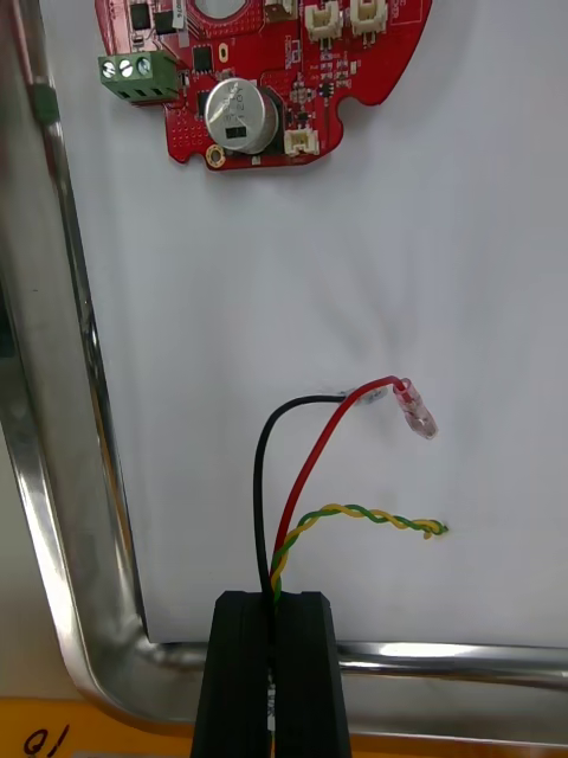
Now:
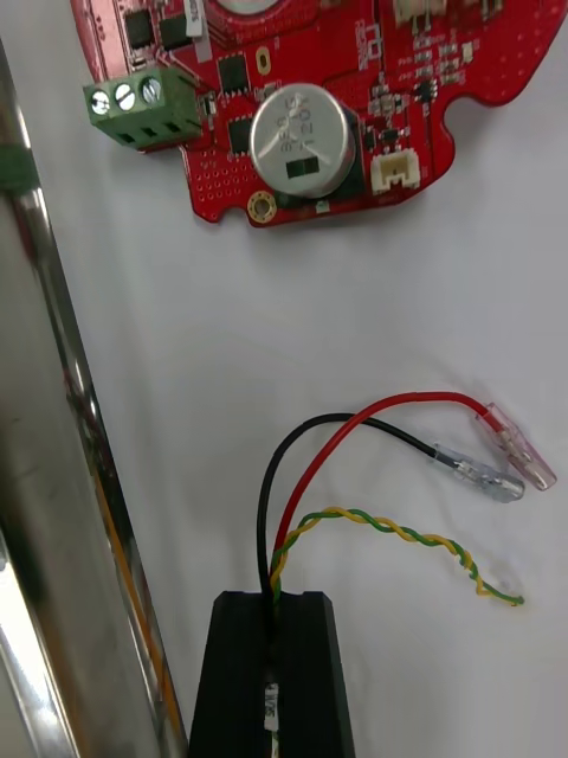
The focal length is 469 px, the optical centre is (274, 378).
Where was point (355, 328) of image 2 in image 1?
[276, 251]
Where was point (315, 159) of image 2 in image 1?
[244, 128]
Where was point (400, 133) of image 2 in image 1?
[309, 116]
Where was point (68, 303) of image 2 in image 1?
[73, 210]
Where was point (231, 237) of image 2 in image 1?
[194, 175]
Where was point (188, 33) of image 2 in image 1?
[174, 25]
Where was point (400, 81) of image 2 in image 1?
[311, 80]
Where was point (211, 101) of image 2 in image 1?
[186, 76]
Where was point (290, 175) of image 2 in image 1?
[228, 137]
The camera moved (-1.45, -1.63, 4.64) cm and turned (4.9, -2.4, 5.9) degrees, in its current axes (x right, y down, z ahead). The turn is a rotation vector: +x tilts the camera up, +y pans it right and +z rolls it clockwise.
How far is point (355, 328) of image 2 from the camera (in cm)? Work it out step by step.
Same point in image 1: (276, 251)
Lens distortion: small
Without the rotation = (276, 251) rotated by (-4.9, 2.4, -5.9) degrees = (285, 293)
Parallax in x = 285 - 355 = -70 px
Pixels from centre = 285 - 274 = 11 px
Depth = (focal length · move right - pixels from centre · move ahead) / parallax = (469 · (-1.45) - 11 · 4.64) / (-70) = (-680.05 - 51.04) / (-70) = -731.09 / (-70) = 10.4 cm
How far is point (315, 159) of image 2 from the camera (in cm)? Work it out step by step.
Same point in image 1: (244, 128)
Lens distortion: small
Without the rotation = (244, 128) rotated by (-4.9, 2.4, -5.9) degrees = (242, 181)
Parallax in x = 242 - 315 = -73 px
Pixels from centre = 242 - 274 = -32 px
Depth = (focal length · move right - pixels from centre · move ahead) / parallax = (469 · (-1.45) - (-32) · 4.64) / (-73) = (-680.05 - (-148.48)) / (-73) = -531.57 / (-73) = 7.3 cm
